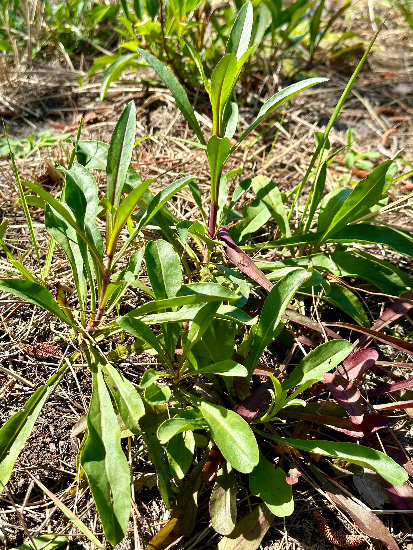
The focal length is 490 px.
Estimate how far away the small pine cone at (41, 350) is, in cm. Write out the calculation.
Edges: (15, 347), (58, 348)
Physical size ≈ 3.2 cm
Size in the image = √((58 - 15)² + (348 - 347)²) = 43 px
Distance from the camera = focal length × physical size / size in the image = 490 × 3.2 / 43 = 36.5 cm
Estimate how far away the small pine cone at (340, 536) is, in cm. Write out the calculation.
Edges: (313, 514), (366, 543)
Physical size ≈ 3.8 cm
Size in the image = √((366 - 313)² + (543 - 514)²) = 60 px
Distance from the camera = focal length × physical size / size in the image = 490 × 3.8 / 60 = 31.0 cm
